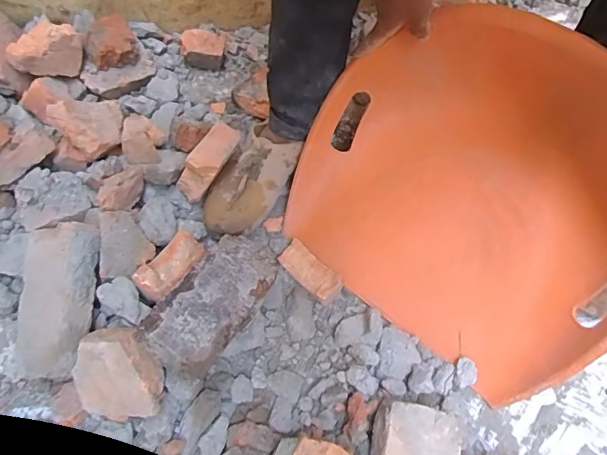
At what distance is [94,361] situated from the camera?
523 mm

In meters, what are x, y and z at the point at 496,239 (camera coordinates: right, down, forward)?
(0.250, 0.016, 0.622)

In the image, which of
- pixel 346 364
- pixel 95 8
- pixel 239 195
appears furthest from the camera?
pixel 95 8

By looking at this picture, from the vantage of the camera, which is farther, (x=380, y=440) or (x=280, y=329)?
(x=280, y=329)

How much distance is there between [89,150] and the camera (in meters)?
0.673

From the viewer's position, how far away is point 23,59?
27.47 inches

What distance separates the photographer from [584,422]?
0.612m

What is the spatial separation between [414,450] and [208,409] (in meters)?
0.231

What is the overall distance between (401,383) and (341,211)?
0.240 m

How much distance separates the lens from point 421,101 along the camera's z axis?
25.46 inches

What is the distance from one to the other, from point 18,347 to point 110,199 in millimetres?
209

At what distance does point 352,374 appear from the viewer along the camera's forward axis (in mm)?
582

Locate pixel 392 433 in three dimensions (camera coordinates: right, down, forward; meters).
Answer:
(0.095, 0.221, 0.512)

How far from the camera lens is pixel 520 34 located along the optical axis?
0.529 metres

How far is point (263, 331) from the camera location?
614mm

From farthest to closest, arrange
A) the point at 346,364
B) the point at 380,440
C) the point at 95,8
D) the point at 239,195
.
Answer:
the point at 95,8 > the point at 239,195 > the point at 346,364 > the point at 380,440

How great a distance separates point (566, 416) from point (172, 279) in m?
0.524

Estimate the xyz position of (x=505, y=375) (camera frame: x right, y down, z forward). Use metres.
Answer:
(0.248, 0.182, 0.588)

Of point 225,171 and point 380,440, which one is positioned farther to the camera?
point 225,171

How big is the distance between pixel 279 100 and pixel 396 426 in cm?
43.0

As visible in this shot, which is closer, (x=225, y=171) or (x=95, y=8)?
(x=225, y=171)

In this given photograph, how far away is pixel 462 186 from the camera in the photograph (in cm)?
64.0

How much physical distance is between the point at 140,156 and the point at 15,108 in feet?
0.633
